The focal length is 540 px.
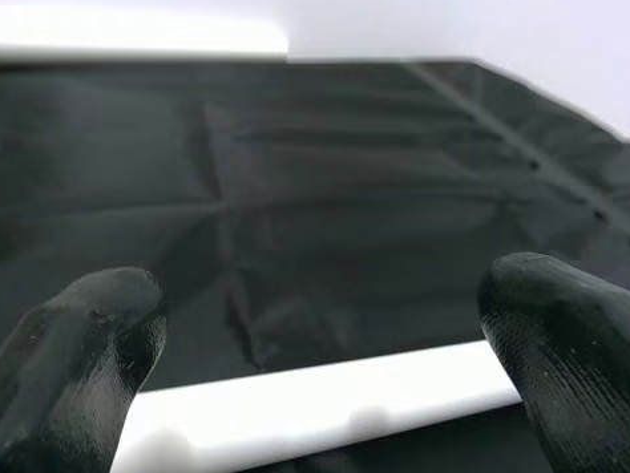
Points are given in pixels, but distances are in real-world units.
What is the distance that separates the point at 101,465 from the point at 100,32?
1.948ft

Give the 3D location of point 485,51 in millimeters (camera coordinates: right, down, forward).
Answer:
(225, -246, 747)

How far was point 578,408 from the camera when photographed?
0.075 meters

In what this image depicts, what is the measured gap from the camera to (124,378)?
77mm

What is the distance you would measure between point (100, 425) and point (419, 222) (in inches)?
11.78

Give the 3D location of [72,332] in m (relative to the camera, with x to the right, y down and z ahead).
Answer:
(-0.031, 0.012, 0.068)

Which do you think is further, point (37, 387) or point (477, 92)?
point (477, 92)

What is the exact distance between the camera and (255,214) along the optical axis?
337 millimetres

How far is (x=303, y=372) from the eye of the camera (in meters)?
0.196

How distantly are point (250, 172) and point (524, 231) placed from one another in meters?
0.187

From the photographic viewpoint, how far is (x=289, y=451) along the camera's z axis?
0.613 feet

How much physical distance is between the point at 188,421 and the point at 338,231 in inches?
7.04

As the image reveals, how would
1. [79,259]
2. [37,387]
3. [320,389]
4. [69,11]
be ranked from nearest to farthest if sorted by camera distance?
[37,387]
[320,389]
[79,259]
[69,11]

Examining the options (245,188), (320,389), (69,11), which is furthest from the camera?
(69,11)

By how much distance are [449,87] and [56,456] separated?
0.604 m

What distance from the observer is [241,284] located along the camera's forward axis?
0.905ft

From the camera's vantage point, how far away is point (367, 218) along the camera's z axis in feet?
1.146

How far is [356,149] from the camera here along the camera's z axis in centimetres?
44.0

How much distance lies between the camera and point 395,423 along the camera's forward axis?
0.201 meters

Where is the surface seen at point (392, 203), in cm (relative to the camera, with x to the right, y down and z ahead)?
(5.1, -2.1, 36.9)

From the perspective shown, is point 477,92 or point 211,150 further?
point 477,92

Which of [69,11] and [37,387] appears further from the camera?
[69,11]

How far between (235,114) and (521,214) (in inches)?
9.83
